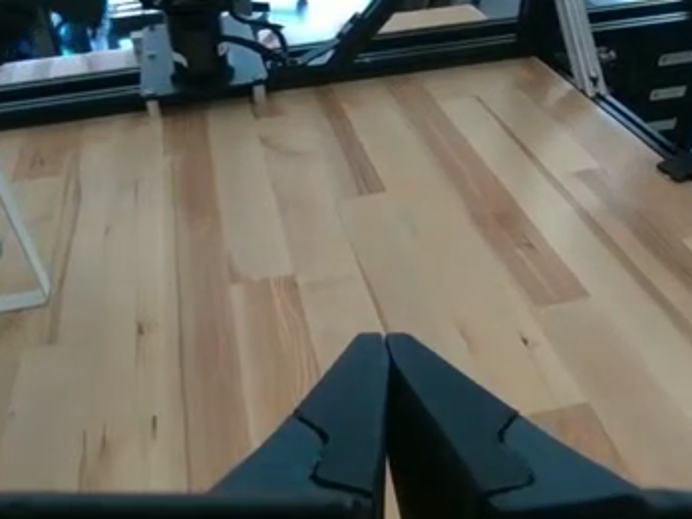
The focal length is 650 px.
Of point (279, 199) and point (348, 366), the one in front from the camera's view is point (348, 366).
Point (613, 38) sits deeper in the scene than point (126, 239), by 9.6 inches.
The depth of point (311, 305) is 16.7 inches.
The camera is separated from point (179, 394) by 14.5 inches.
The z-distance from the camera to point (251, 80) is 26.1 inches.
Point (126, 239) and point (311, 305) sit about 6.5 inches from each other.
